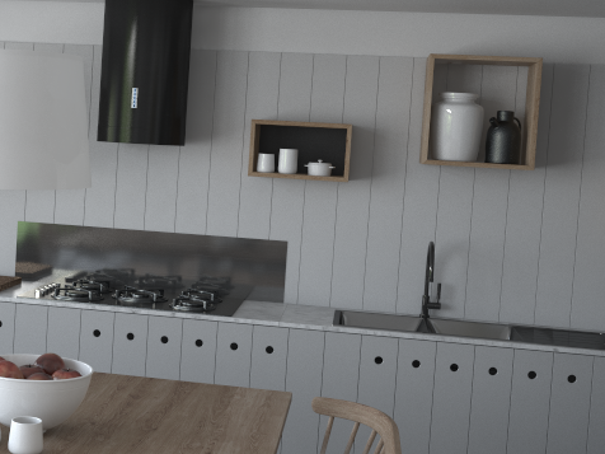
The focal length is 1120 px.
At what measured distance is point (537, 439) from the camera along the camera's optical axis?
191 inches

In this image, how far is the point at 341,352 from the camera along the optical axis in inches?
192

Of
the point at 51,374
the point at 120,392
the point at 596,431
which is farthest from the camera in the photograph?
the point at 596,431

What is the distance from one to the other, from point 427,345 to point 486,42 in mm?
1448

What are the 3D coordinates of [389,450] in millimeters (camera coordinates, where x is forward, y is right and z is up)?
(2816, 205, -540)

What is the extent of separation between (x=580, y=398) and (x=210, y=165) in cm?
193

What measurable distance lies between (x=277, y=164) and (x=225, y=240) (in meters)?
0.44

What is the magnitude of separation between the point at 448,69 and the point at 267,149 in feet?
2.95

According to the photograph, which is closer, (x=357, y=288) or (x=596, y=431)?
(x=596, y=431)

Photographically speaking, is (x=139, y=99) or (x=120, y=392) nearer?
(x=120, y=392)

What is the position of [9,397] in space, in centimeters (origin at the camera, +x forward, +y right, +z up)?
(267, -71, -42)

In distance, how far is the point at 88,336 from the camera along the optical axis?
16.2 ft

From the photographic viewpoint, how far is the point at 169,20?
16.4ft

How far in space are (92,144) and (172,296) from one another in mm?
855

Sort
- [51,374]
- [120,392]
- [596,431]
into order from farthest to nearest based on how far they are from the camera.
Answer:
[596,431] → [120,392] → [51,374]

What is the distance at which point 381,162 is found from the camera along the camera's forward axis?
5377 mm

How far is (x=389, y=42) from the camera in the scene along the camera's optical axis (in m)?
5.35

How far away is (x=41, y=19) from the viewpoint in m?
5.42

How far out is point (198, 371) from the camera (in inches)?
194

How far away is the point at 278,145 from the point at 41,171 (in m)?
3.16

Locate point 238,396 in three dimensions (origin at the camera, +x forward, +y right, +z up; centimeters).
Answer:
(343, -19, -51)

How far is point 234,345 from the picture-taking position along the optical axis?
546 centimetres

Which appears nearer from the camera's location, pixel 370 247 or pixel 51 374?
pixel 51 374
